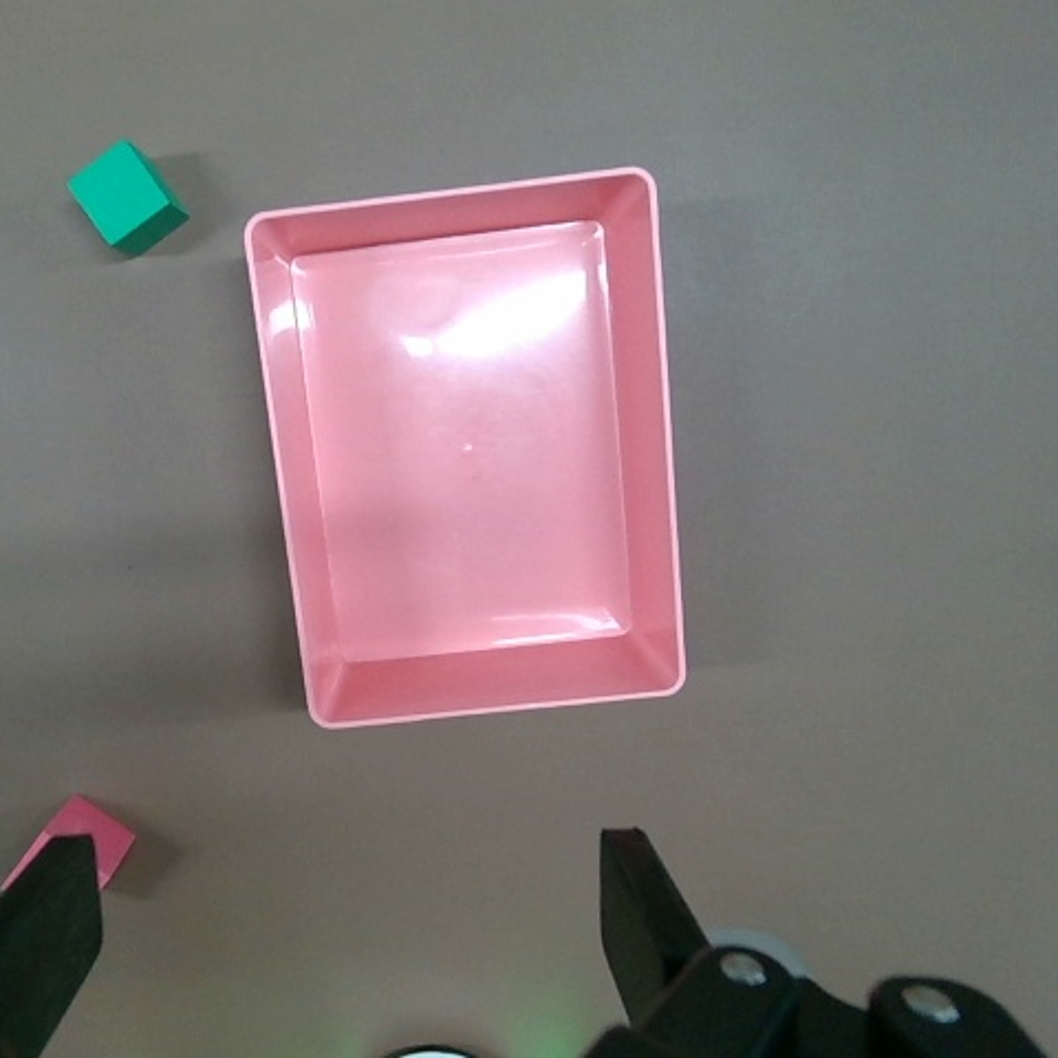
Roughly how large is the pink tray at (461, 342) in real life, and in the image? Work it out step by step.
Physical span ≈ 32.5 cm
Opposite edges: (448, 191), (500, 709)
Span in pixels = √((500 - 448)² + (709 - 191)²) = 521 px
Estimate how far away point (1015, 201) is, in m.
0.58
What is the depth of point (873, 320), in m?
0.59
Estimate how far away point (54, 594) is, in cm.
64.5
